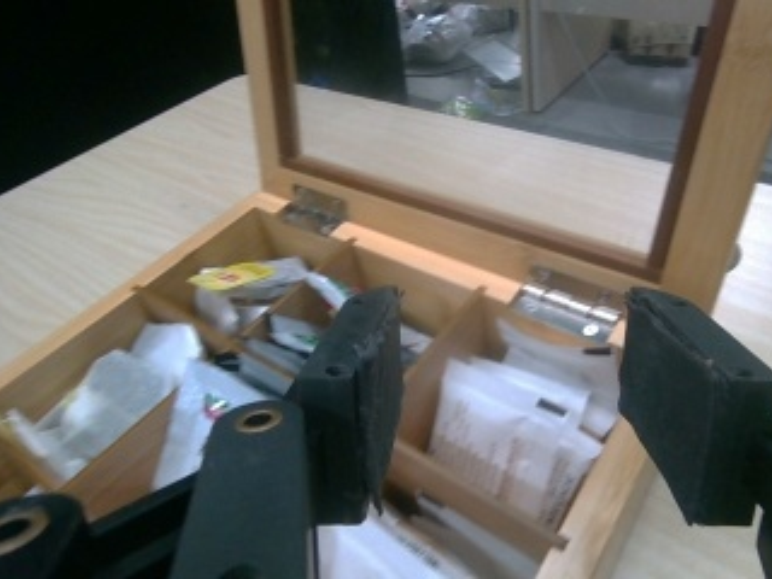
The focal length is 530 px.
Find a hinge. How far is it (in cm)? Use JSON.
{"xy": [563, 300], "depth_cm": 19.6}
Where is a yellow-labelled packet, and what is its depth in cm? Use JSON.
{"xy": [223, 278], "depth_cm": 23.5}
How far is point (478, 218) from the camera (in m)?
0.21
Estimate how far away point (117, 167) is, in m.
0.47
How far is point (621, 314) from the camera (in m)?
0.19
